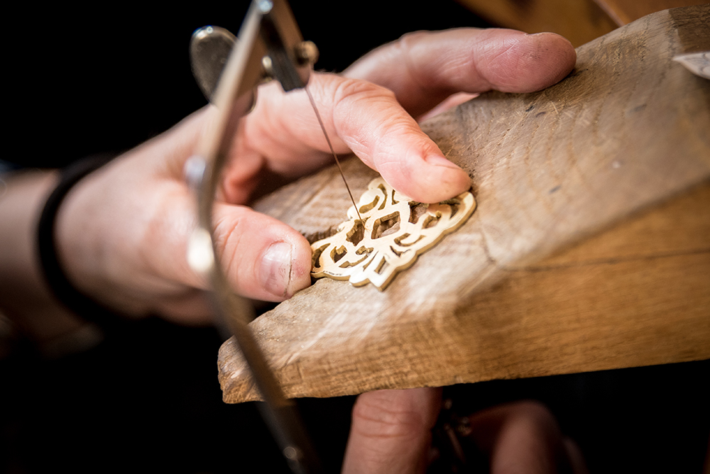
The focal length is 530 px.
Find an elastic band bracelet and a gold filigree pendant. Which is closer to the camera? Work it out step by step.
Elastic band bracelet: at (52, 251), depth ≈ 24.7 cm
Gold filigree pendant: at (386, 235), depth ≈ 13.3 cm
Compare the depths: 13.3 < 24.7
Closer: gold filigree pendant
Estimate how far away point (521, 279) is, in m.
0.104
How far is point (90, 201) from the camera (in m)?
0.244
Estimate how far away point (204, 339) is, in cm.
26.5
